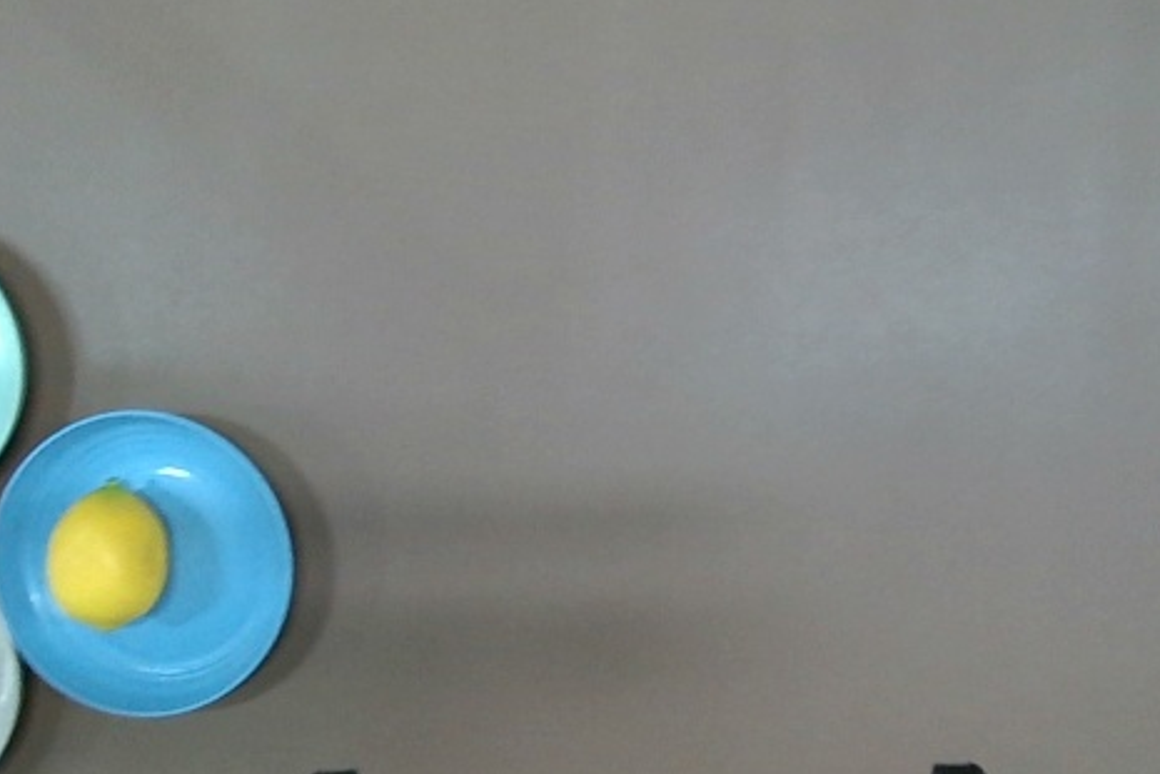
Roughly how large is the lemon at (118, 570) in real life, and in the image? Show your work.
Real span ≈ 7.6 cm
Edges: (63, 515), (153, 605)
Apparent span = √((153 − 63)² + (605 − 515)²) = 127 px
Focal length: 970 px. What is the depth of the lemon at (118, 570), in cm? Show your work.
Depth = focal length × real span / apparent span = 970 × 7.6 / 127 = 58.0 cm
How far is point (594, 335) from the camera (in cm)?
61.0
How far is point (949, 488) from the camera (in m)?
0.606
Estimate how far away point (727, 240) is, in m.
0.601
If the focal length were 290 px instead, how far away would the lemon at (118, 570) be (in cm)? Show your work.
Depth = focal length × real span / apparent span = 290 × 7.6 / 127 = 17.4 cm
